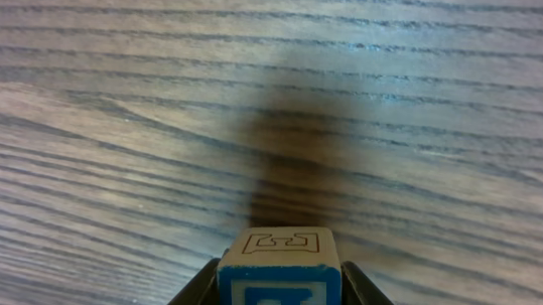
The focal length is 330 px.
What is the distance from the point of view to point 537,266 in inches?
4.03

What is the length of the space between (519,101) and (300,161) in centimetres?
7.1

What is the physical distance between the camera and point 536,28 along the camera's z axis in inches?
3.79

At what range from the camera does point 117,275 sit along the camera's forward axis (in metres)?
0.122

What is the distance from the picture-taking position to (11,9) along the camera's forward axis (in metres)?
0.117

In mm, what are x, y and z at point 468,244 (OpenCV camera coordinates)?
(65, 30, 105)

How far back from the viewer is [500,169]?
10.1 centimetres

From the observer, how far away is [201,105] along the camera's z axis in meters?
0.111

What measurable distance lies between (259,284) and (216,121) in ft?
0.184

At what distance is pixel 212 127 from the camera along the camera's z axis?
11.2 cm

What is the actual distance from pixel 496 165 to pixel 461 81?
2.9cm

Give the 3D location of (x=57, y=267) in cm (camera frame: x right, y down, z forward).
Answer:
(-8.1, 4.4, 12.4)

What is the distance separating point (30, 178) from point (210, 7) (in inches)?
3.57

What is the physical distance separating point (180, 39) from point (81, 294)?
0.102 metres

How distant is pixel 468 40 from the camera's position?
0.099 m

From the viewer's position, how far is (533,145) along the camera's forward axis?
0.099 metres

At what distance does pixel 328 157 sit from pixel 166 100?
0.058 m

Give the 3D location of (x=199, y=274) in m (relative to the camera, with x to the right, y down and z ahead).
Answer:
(-0.018, 0.031, 0.082)
